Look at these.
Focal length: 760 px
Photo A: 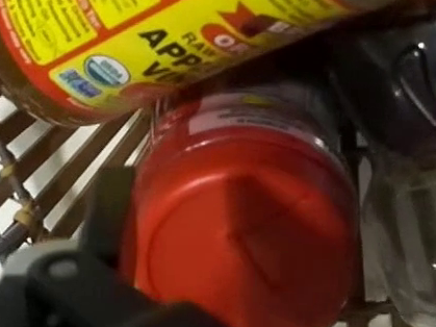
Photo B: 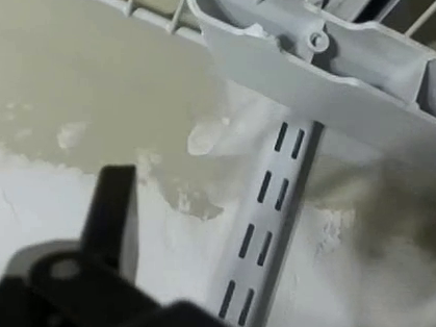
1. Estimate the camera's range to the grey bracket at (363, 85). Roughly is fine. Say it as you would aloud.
thirteen inches
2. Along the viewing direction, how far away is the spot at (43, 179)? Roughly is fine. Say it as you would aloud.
fifteen inches
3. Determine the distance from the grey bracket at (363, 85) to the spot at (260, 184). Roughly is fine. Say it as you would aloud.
three inches
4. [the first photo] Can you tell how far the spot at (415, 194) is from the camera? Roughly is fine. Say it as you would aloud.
nine inches
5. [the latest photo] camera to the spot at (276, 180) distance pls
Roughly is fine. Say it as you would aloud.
sixteen inches
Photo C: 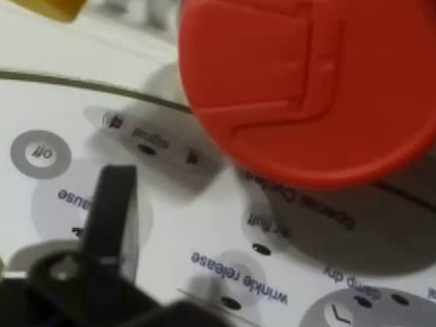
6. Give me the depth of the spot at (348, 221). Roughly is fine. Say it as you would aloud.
ten inches
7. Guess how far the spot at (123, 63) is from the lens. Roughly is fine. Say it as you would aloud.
ten inches
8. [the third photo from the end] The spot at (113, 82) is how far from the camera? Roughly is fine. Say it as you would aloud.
eight inches
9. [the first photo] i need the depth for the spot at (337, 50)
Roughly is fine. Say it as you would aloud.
nine inches
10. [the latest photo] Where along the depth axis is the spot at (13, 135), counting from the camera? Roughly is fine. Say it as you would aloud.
nine inches
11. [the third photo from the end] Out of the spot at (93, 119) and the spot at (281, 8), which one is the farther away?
the spot at (93, 119)
